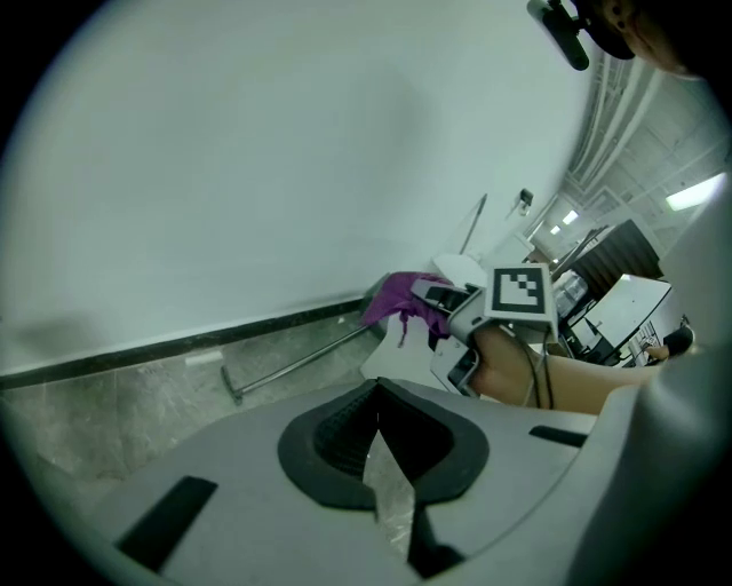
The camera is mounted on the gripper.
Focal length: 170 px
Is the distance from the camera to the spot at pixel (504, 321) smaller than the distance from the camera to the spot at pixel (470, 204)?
yes
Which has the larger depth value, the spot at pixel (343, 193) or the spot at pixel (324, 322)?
the spot at pixel (324, 322)
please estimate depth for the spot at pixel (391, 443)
about 8.6 centimeters
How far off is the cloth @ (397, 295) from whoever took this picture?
about 28.6 centimeters
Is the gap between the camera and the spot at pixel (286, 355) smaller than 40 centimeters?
no
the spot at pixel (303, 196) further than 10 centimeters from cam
yes
